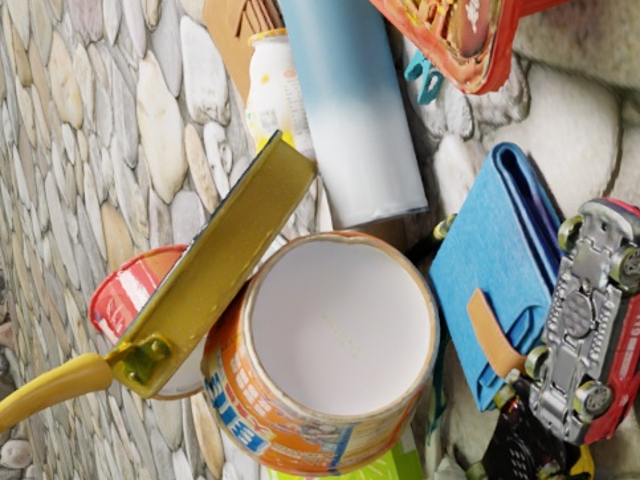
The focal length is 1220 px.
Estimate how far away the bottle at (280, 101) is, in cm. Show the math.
Edge pixels: (280, 27), (308, 158)
Actual span ~ 9.7 cm
Span in pixels = sqrt((308 - 280)**2 + (158 - 27)**2) = 134 px
Distance from the camera = focal length * actual span / span in pixels = 1220 * 9.7 / 134 = 88.3 cm
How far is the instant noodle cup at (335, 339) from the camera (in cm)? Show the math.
Edge pixels: (321, 233), (321, 477)
Actual span ~ 15.4 cm
Span in pixels = 477 - 233 = 244 px
Distance from the camera = focal length * actual span / span in pixels = 1220 * 15.4 / 244 = 77.0 cm
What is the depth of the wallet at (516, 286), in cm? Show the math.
Edge pixels: (531, 158), (467, 383)
Actual span ~ 13.1 cm
Span in pixels = sqrt((531 - 467)**2 + (383 - 158)**2) = 234 px
Distance from the camera = focal length * actual span / span in pixels = 1220 * 13.1 / 234 = 68.3 cm
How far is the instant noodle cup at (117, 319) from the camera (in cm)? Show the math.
Edge pixels: (160, 246), (160, 400)
Actual span ~ 15.5 cm
Span in pixels = 400 - 246 = 154 px
Distance from the camera = focal length * actual span / span in pixels = 1220 * 15.5 / 154 = 122.8 cm
